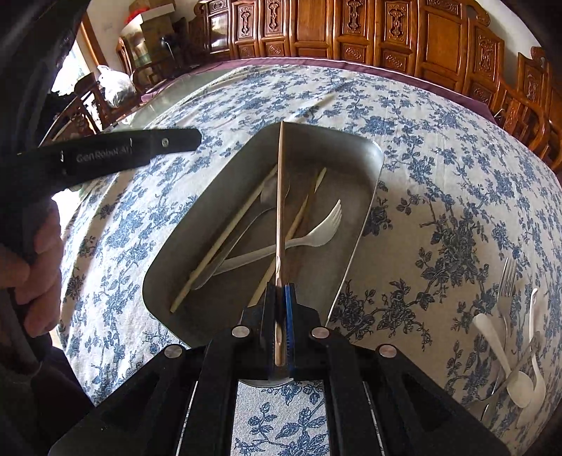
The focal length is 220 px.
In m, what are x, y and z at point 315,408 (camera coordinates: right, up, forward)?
(0.026, -0.123, 0.118)

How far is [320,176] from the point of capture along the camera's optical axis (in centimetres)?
22.2

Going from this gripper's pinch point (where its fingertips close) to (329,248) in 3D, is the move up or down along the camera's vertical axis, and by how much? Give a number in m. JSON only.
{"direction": "up", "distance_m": 0.027}

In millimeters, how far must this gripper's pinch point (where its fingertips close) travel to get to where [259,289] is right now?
45

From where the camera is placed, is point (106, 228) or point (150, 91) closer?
point (106, 228)

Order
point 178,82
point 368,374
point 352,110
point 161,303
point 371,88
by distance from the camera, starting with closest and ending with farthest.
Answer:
point 368,374
point 161,303
point 352,110
point 371,88
point 178,82

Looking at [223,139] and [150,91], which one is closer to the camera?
[223,139]

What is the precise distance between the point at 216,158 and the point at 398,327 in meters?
0.284

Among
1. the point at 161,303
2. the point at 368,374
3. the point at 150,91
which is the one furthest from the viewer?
the point at 150,91

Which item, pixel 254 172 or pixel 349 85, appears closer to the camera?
pixel 254 172

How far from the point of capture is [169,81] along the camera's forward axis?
3.370 ft

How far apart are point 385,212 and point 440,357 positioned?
14.5cm

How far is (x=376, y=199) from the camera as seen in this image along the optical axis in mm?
202

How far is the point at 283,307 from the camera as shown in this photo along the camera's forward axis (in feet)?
0.367

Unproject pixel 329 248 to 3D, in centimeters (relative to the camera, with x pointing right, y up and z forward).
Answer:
(4.2, -1.0, 18.1)

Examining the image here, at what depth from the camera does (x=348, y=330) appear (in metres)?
0.145

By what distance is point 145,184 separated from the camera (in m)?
0.275

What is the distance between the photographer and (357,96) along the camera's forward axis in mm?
327

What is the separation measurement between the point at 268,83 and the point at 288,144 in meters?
0.319

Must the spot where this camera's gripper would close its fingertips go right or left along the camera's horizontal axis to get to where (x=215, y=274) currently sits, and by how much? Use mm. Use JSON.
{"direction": "left", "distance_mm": 57}

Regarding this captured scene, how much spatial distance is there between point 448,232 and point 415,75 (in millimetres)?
1068

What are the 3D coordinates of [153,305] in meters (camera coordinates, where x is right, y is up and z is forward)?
(-0.089, -0.049, 0.128)

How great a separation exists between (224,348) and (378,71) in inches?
43.72

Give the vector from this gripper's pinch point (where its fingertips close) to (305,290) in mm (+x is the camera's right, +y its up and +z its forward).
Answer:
(19, -6, 37)

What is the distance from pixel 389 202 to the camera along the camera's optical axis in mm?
198

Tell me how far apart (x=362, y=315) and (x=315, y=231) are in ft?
0.251

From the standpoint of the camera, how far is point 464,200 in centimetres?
18.5
